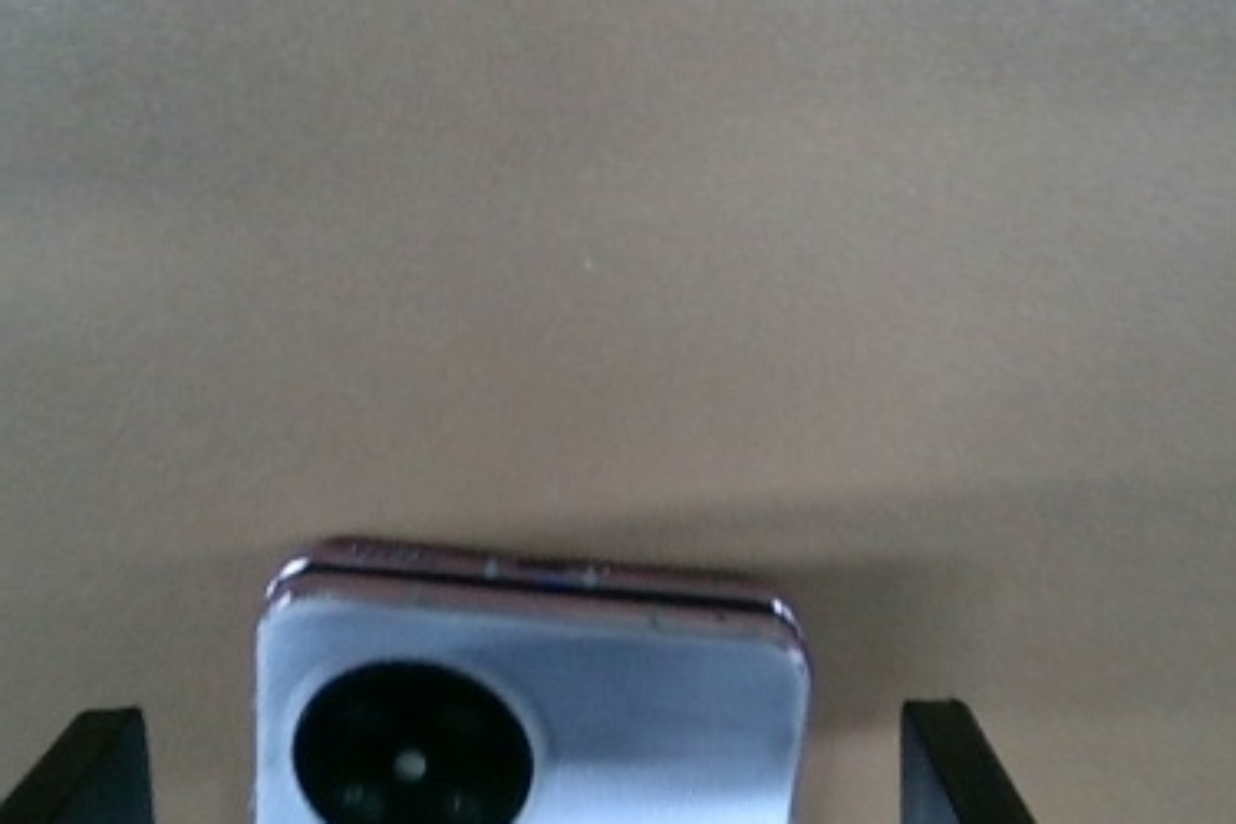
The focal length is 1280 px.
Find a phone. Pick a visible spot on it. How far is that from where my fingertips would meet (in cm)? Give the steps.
Where the fingertips would meet: pixel (527, 726), depth: about 16.4 cm
Phone: pixel (532, 759), depth: about 16.7 cm
Ahead = object depth - fingertip depth = 16.7 - 16.4 = 0.3 cm
Right of the fingertips: about 0.0 cm
Down from the fingertips: about 0.6 cm
Straight-line distance = sqrt(ahead^2 + right^2 + down^2) = sqrt(0.3^2 + 0.0^2 + 0.6^2) = 0.7 cm
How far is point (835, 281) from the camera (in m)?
0.166
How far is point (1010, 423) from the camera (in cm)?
17.0
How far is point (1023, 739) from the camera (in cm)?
18.2
